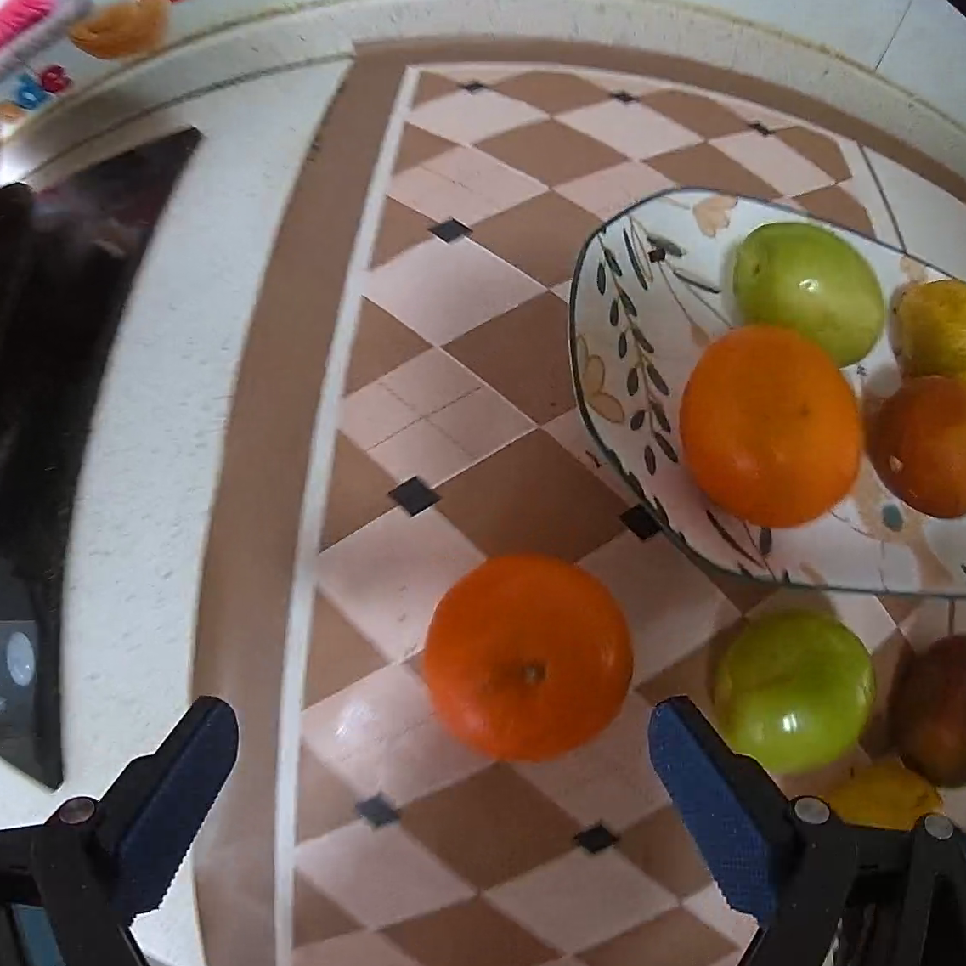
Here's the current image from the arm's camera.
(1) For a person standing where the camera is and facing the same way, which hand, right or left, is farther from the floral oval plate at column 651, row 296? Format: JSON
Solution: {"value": "left"}
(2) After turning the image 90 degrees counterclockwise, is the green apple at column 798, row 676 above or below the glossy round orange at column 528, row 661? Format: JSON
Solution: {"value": "above"}
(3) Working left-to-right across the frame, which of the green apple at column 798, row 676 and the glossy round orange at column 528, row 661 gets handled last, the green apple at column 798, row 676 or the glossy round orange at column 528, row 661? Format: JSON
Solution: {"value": "the green apple"}
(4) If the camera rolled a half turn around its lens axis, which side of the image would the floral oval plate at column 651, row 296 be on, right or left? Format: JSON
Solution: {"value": "left"}
